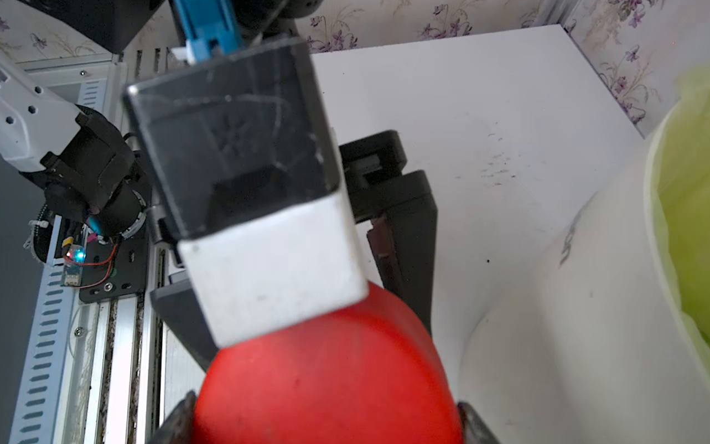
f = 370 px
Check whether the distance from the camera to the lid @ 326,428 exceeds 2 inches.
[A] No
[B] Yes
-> B
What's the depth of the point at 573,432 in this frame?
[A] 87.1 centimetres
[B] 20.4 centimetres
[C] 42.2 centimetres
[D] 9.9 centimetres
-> B
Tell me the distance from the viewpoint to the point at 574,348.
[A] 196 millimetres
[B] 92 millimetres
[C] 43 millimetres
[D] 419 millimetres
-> A
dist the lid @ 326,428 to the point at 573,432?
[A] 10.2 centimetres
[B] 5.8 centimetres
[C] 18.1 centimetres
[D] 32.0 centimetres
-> C
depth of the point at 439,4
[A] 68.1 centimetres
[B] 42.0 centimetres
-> A
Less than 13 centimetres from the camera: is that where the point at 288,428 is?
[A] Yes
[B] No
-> A
